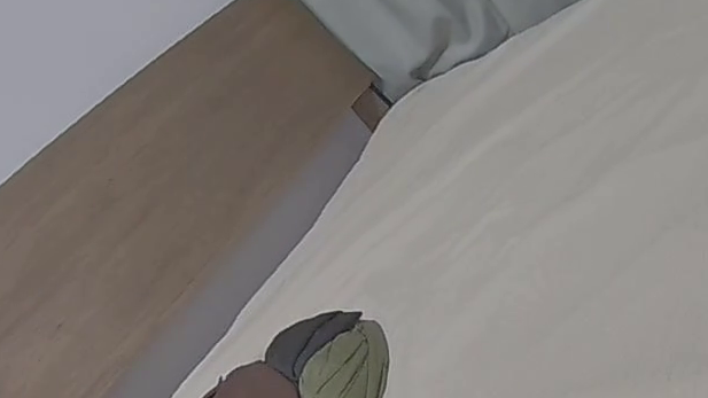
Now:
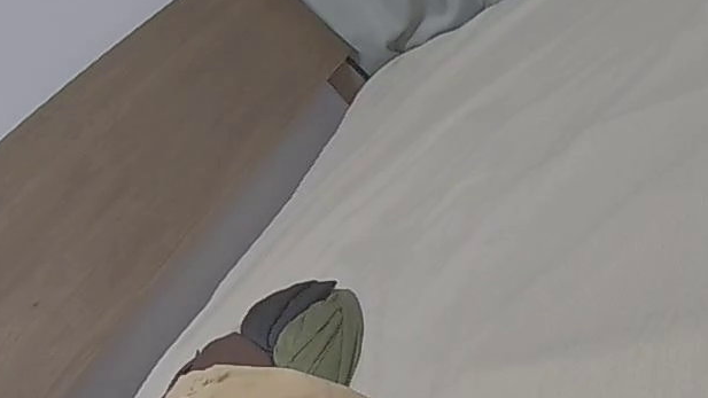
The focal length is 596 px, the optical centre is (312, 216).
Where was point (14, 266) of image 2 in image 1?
[38, 287]
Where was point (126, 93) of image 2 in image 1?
[152, 117]
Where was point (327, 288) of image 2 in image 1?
[353, 319]
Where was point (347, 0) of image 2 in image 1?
[371, 28]
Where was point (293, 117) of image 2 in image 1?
[316, 143]
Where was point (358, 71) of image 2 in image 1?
[382, 99]
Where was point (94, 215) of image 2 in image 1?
[119, 238]
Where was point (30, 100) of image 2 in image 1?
[57, 122]
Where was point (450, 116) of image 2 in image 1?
[475, 147]
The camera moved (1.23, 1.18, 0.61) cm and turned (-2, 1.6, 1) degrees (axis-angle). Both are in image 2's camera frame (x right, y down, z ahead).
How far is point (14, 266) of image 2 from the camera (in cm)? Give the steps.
Same point in image 1: (38, 287)
Lens distortion: too large to triangulate
Depth ≈ 97.7 cm
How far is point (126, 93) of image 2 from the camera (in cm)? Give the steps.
Same point in image 1: (152, 117)
Lens distortion: small
With the camera's turn undone = (152, 117) rotated by (2, -1.6, -1) degrees = (131, 98)
Parallax in x = 131 - 126 = 5 px, too small to triangulate
Depth ≈ 118.8 cm
